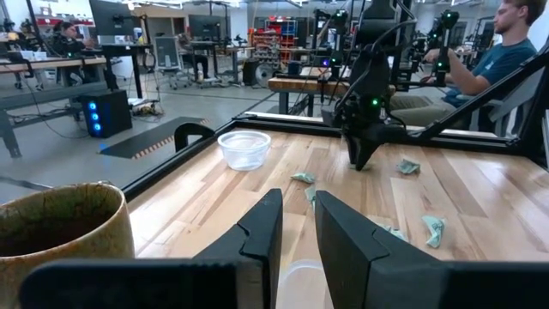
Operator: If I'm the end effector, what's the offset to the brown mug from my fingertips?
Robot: Left 20.3cm, down 8.8cm and forward 11.9cm.
